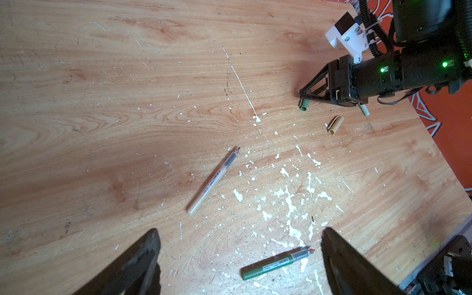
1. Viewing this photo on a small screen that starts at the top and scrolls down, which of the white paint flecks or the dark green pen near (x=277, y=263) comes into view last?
the dark green pen
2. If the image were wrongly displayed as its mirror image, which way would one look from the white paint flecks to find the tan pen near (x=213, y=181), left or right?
right
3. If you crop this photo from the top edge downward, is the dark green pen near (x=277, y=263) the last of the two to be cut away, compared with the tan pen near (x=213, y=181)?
yes
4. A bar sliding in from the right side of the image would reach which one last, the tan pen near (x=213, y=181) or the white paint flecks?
the tan pen
